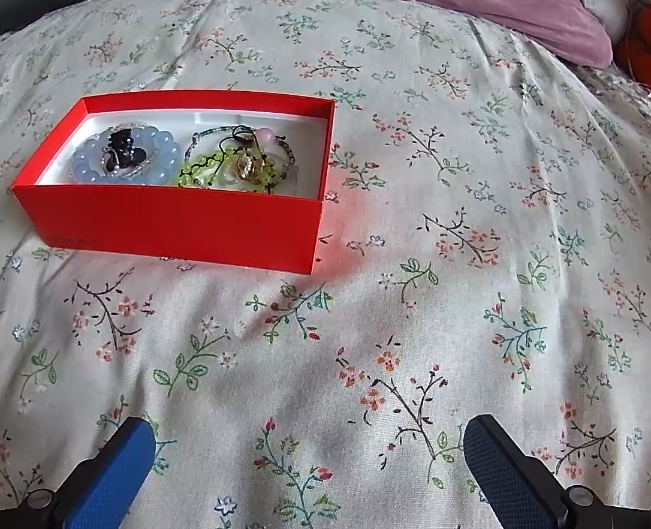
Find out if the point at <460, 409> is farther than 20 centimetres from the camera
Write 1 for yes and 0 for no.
0
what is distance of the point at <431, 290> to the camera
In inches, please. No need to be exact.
Approximately 8 inches.
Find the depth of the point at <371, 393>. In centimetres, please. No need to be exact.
Approximately 16 centimetres.
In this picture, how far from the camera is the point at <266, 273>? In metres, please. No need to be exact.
Approximately 0.20 metres.
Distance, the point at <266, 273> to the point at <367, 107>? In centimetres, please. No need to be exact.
Approximately 18 centimetres.
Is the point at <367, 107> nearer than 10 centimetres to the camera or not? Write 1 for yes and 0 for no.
0
